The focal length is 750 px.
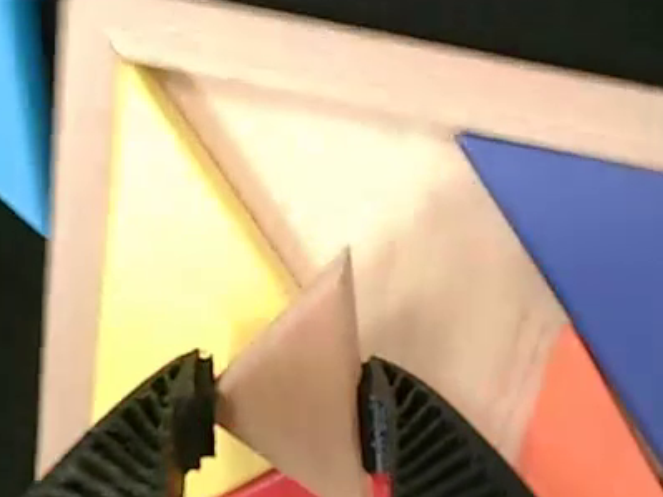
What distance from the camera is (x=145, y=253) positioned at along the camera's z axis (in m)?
0.140

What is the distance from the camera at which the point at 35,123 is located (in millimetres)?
136

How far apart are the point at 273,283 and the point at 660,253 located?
0.066 metres

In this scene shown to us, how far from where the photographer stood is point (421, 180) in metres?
0.132

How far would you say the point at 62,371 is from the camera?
149mm

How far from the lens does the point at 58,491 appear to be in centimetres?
9.4

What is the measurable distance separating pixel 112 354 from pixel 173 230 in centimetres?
2.9

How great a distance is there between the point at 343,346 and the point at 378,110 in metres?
0.041

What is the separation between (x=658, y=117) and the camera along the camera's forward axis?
12.1 cm

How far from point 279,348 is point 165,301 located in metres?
0.033

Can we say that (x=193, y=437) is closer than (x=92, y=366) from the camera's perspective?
Yes

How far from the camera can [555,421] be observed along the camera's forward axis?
0.138m

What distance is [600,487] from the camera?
13.8 centimetres

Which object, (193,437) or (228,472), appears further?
(228,472)

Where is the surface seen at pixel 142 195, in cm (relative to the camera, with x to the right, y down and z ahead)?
(-3.4, -1.0, 13.7)

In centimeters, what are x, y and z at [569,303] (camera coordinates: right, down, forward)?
(4.1, 0.9, 13.0)

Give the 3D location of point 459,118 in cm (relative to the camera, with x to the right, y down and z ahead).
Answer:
(2.1, -2.2, 12.7)

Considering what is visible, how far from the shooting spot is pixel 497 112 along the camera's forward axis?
12.6 cm

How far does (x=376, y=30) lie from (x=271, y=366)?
0.192ft

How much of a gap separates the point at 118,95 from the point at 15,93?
0.018 metres
